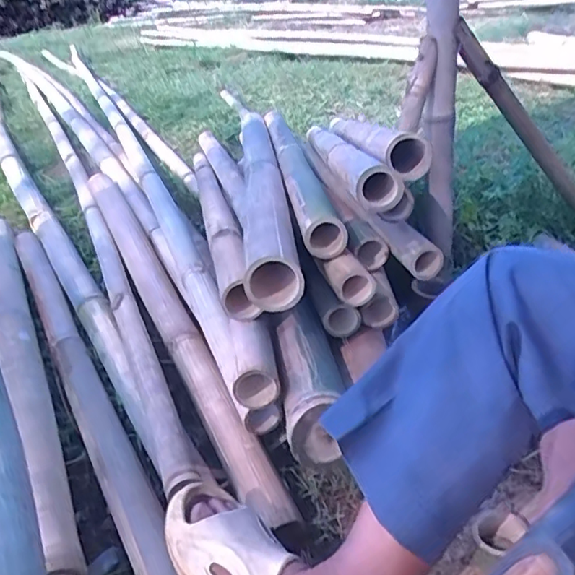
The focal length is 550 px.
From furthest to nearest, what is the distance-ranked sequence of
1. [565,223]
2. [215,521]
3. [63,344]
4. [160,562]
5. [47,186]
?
1. [47,186]
2. [565,223]
3. [63,344]
4. [160,562]
5. [215,521]

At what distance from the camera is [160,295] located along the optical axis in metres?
1.06

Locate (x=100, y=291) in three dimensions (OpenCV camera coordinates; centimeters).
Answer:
(-38.2, 0.8, 112.8)

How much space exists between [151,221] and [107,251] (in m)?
0.12

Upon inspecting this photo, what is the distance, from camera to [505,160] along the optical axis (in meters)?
1.56

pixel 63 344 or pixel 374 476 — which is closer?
pixel 374 476

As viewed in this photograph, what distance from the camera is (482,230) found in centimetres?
117.7

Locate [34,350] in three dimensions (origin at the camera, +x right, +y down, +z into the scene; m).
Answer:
(-0.466, 0.116, 1.018)

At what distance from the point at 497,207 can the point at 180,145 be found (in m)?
1.03

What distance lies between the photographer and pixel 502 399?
1.584ft

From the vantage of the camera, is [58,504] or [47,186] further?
[47,186]

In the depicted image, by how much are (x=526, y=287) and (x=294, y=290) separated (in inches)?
10.17

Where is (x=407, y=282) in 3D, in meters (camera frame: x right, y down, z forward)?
(0.223, -0.009, 1.027)

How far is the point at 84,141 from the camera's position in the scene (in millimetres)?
2005

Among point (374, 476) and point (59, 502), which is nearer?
point (374, 476)

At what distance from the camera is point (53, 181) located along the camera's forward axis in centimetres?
182.1

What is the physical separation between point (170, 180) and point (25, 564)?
1212mm

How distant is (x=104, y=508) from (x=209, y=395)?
0.22 meters

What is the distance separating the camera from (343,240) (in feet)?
2.44

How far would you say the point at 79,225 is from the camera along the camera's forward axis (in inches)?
60.08

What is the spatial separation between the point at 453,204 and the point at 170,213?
62.9cm

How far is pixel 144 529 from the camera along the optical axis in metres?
0.69

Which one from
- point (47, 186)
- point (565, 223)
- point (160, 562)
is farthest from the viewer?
point (47, 186)
